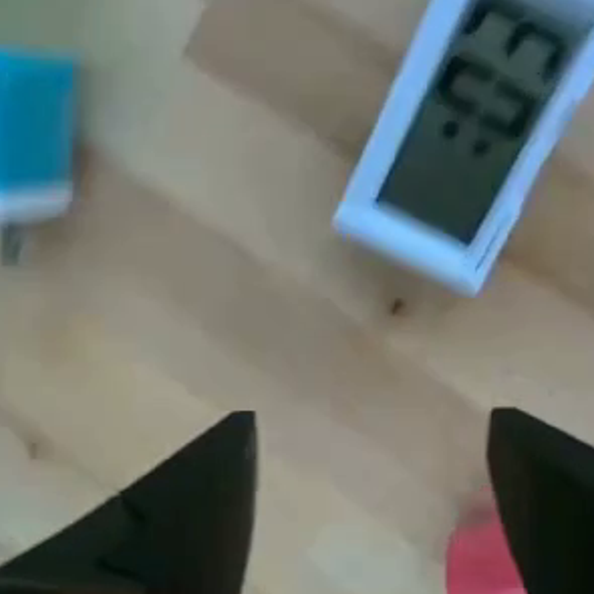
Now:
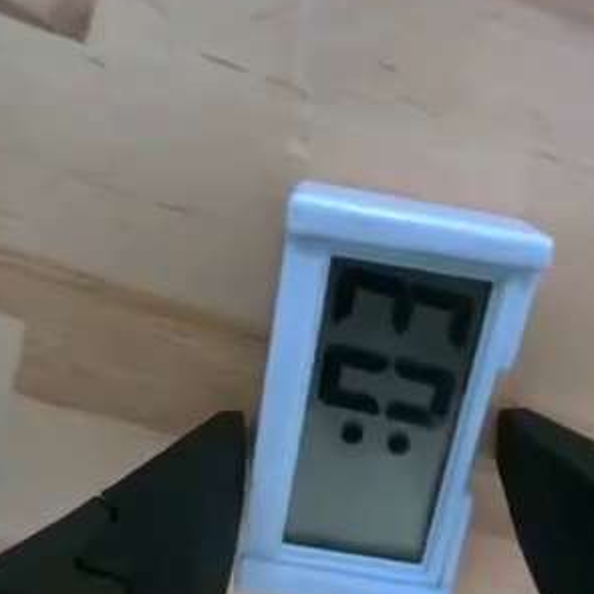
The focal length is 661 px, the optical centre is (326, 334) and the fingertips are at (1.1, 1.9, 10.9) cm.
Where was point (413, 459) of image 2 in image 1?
[487, 163]
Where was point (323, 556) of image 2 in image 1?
[401, 216]
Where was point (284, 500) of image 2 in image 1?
[387, 167]
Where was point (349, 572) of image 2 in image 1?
[416, 233]
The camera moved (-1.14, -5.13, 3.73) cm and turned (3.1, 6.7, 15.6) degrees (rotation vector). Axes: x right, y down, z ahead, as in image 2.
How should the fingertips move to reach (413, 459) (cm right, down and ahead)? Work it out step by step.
In image 1: (487, 163)
Lens distortion: small
Without the rotation = (487, 163) rotated by (-3.1, -6.7, -15.6) degrees = (361, 177)
Parallax in y = 177 - 459 = -282 px
Pixels from centre = 177 - 334 = -157 px
Depth = (focal length × move down - pixels from centre × move ahead) / parallax = (661 × (-5.13) - (-157) × 3.73) / (-282) = (-3390.93 - (-585.61)) / (-282) = -2805.32 / (-282) = 9.9 cm
Right of the camera = (x - centre x) × depth / focal length = (413 - 326) × 9.9 / 661 = 1.3 cm
Down from the camera = (y - centre y) × depth / focal length = (459 - 334) × 9.9 / 661 = 1.9 cm
From the fingertips = (right, down, depth) - fingertips = (1.3, 1.9, 9.9) - (1.1, 1.9, 10.9) = (0.2, 0.0, -1.0) cm
If I closed now, would that point be between the fingertips? yes
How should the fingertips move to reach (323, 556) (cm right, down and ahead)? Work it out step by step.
In image 1: (401, 216)
Lens distortion: small
Without the rotation = (401, 216) rotated by (-3.1, -6.7, -15.6) degrees = (295, 247)
Parallax in y = 247 - 556 = -309 px
Pixels from centre = 247 - 334 = -87 px
Depth = (focal length × move down - pixels from centre × move ahead) / parallax = (661 × (-5.13) - (-87) × 3.73) / (-309) = (-3390.93 - (-324.51)) / (-309) = -3066.42 / (-309) = 9.9 cm
Right of the camera = (x - centre x) × depth / focal length = (323 - 326) × 9.9 / 661 = 0.0 cm
Down from the camera = (y - centre y) × depth / focal length = (556 - 334) × 9.9 / 661 = 3.3 cm
From the fingertips = (right, down, depth) - fingertips = (0.0, 3.3, 9.9) - (1.1, 1.9, 10.9) = (-1.1, 1.4, -1.0) cm
If I closed now, would that point be between the fingertips? maybe
